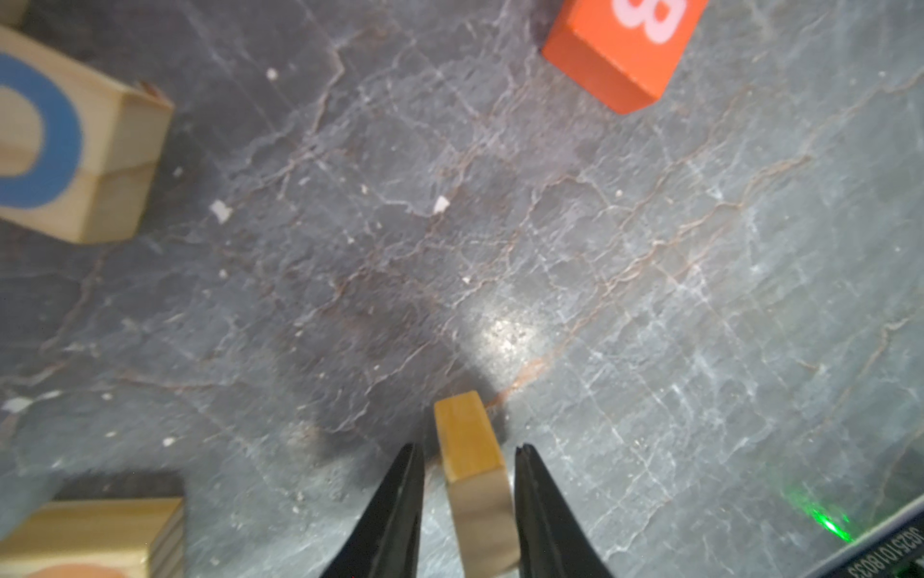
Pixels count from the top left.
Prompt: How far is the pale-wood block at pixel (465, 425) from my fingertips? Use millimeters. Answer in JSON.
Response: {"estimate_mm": 15}

